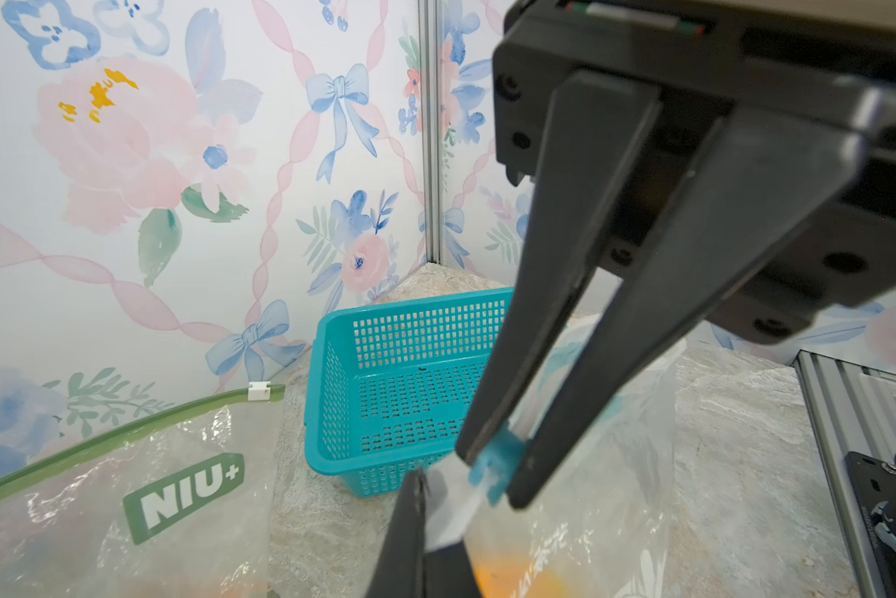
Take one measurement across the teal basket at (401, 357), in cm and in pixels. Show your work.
True size ~ 27.6 cm
Edges: (347, 486), (420, 299)
Apparent size = sqrt((420 - 347)**2 + (486 - 299)**2) = 201 px
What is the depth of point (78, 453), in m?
0.20
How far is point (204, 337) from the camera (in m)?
0.52
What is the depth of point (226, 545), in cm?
23.5
